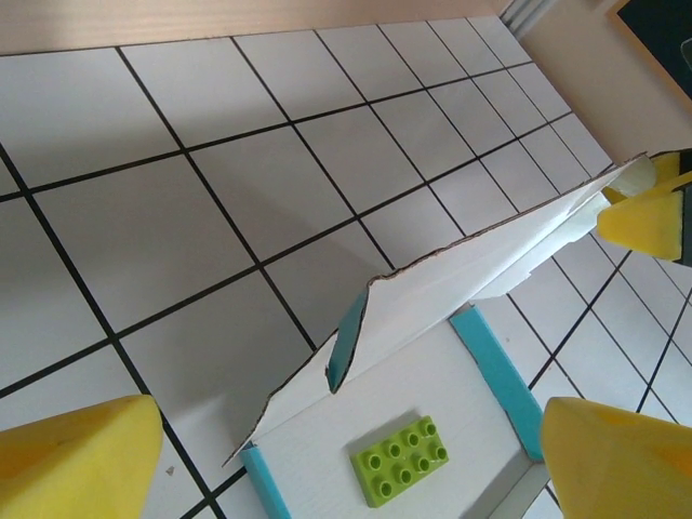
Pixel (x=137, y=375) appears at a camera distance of 23.1 cm.
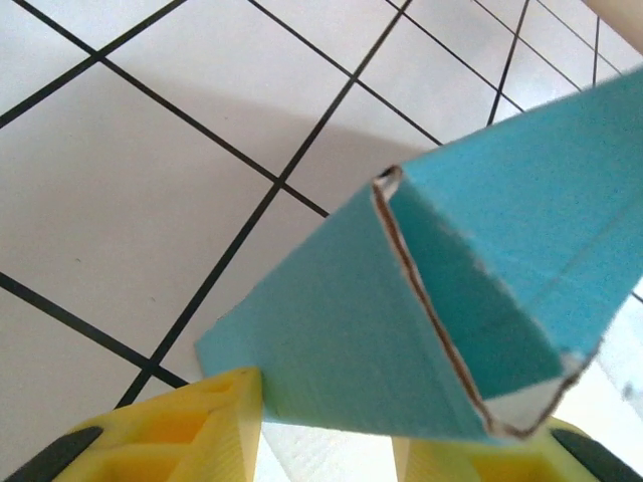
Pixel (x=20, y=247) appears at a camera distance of 13.8 cm.
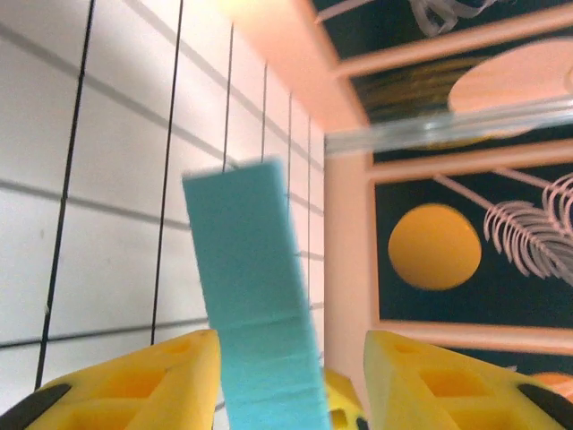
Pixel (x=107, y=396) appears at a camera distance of 6.3 cm.
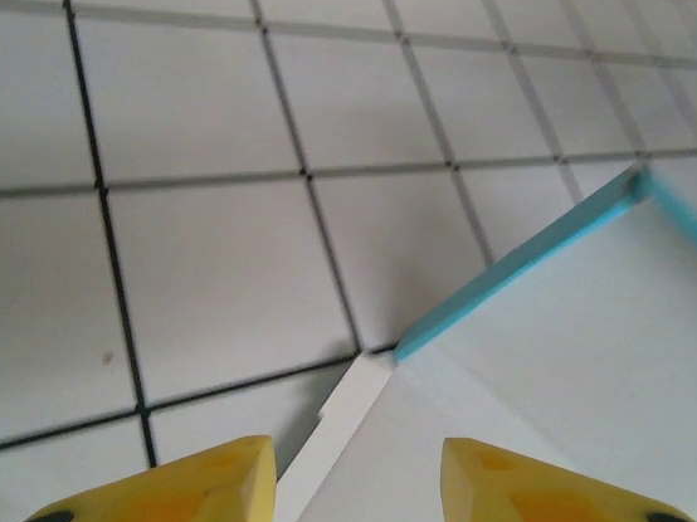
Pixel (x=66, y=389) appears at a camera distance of 18.6 cm.
